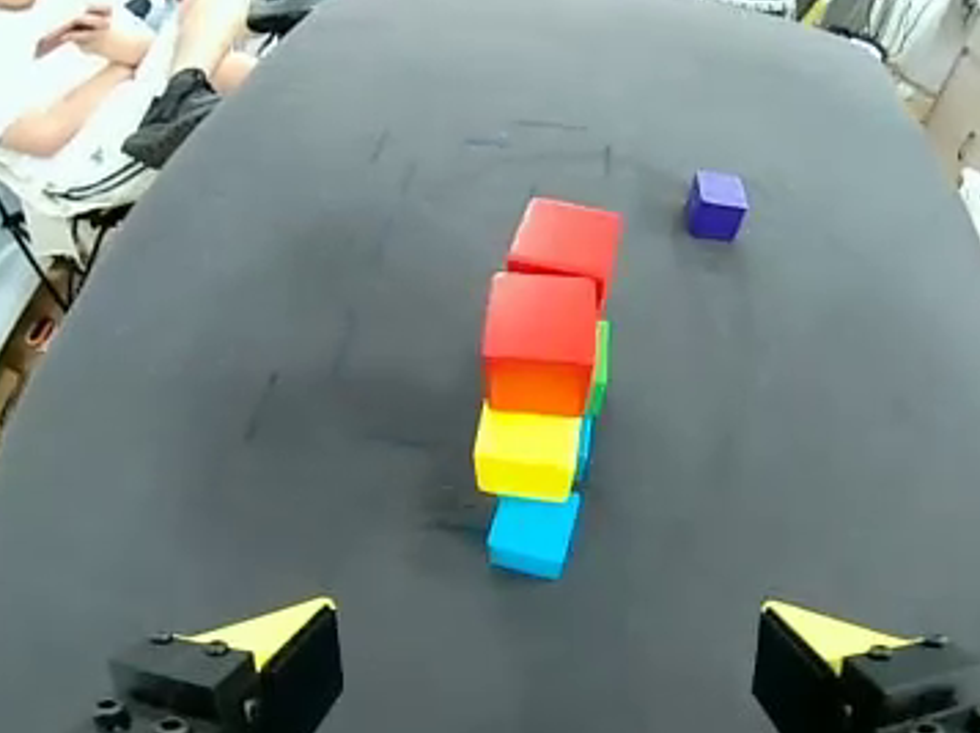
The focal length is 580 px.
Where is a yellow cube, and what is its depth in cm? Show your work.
Position in the image: (528, 454)
Edge pixels: (476, 448), (574, 462)
Size in the image = sqrt((574 - 476)^2 + (462 - 448)^2) = 99 px
Physical size ≈ 3.0 cm
Distance = focal length * physical size / size in the image = 580 * 3.0 / 99 = 17.6 cm
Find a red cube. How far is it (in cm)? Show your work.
Position in the image: (564, 237)
Edge pixels: (519, 224), (613, 263)
Size in the image = sqrt((613 - 519)^2 + (263 - 224)^2) = 102 px
Physical size ≈ 3.2 cm
Distance = focal length * physical size / size in the image = 580 * 3.2 / 102 = 18.2 cm
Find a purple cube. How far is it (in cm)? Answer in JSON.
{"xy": [717, 207], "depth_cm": 32.7}
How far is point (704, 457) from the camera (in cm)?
27.6
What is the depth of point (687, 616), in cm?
23.7
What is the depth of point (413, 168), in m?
0.37
